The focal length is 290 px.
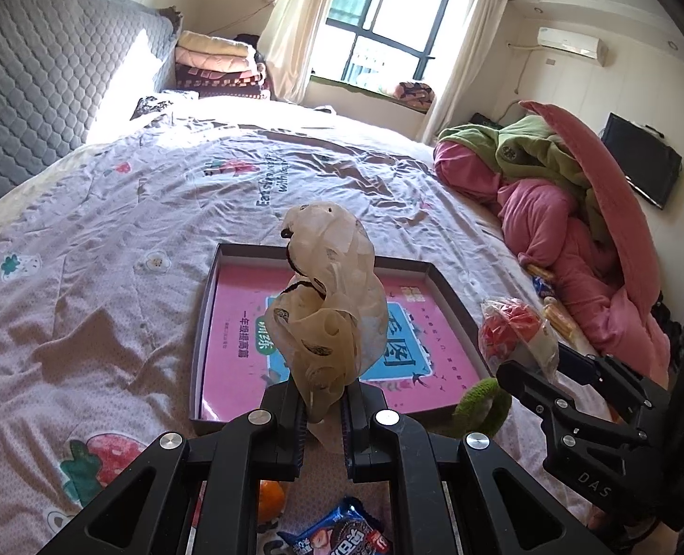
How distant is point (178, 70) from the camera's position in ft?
3.949

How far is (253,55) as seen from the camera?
1.395 m

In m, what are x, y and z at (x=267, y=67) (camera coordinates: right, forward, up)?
(-0.588, 1.896, 1.752)

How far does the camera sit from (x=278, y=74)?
197.0cm

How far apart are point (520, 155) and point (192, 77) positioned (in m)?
1.751

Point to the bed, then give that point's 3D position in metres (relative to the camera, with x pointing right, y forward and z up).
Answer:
[96, 255], at (-0.297, 0.260, 0.030)

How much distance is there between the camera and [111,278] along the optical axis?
9.62 inches

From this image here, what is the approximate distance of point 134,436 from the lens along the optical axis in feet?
0.491

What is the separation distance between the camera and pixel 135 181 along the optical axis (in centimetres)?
41.0

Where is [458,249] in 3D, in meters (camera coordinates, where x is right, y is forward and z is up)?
(0.239, 0.563, 0.058)

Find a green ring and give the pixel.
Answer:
[482,408]

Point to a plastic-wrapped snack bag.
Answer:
[515,330]

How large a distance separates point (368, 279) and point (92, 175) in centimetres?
60.3

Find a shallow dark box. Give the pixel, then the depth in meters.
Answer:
(204, 333), 0.245 meters

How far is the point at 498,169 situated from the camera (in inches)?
34.03

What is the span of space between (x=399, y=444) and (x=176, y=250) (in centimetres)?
34.7

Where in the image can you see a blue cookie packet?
[336,544]

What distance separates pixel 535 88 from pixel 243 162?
11.132 ft

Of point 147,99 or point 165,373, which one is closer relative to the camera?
point 165,373

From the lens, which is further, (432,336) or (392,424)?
(432,336)

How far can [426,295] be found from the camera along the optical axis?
39.6 cm

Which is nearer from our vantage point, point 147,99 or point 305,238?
point 305,238
